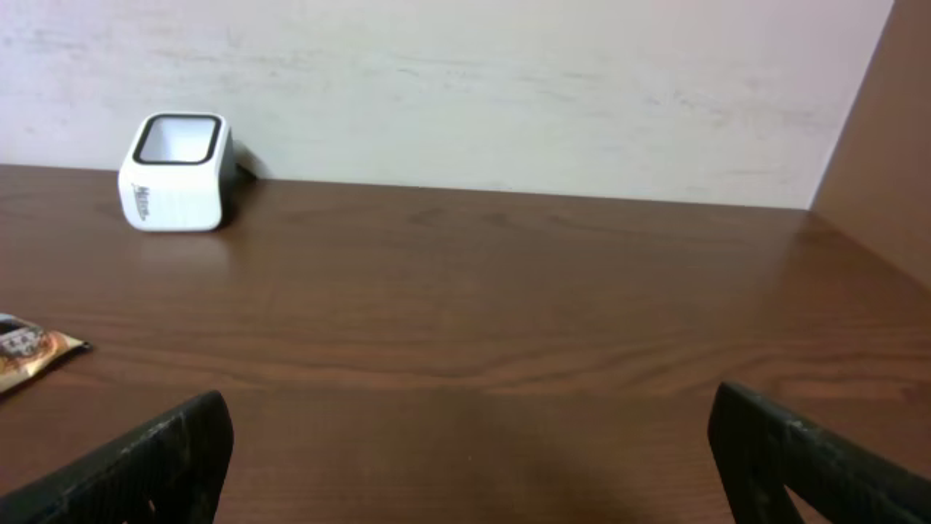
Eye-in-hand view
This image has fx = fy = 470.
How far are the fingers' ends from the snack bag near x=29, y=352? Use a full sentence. Right now, the snack bag is 33.1 centimeters from the gripper tips.
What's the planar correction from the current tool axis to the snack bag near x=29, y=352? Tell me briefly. Go 26.8 centimeters to the left and 10.1 centimeters down.
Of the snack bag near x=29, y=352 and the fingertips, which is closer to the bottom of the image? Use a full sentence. The fingertips are nearer the bottom of the image than the snack bag near x=29, y=352.
